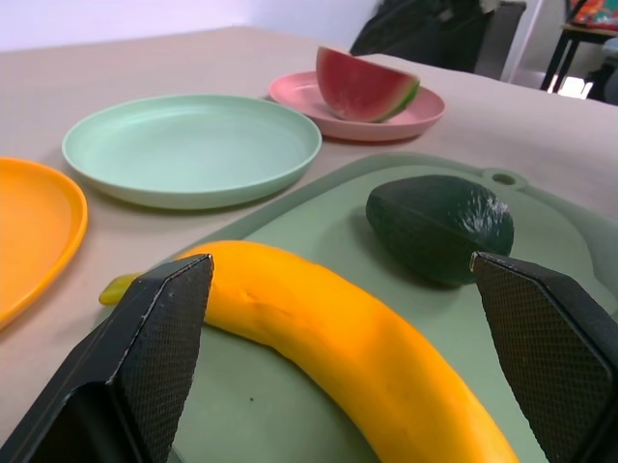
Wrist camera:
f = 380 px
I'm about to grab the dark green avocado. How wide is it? 3.1 inches wide.
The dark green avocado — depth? The dark green avocado sits about 7.4 inches away.
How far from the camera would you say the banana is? It's about 4.6 inches away.
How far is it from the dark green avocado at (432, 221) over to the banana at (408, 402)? The distance is about 3.8 inches.
